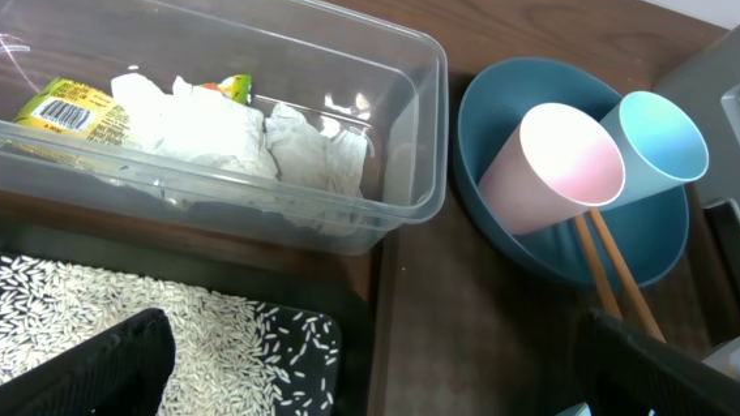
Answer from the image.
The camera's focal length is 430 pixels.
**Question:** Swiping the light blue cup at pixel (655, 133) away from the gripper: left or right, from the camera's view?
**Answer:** right

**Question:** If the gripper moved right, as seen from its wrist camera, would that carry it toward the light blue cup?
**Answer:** yes

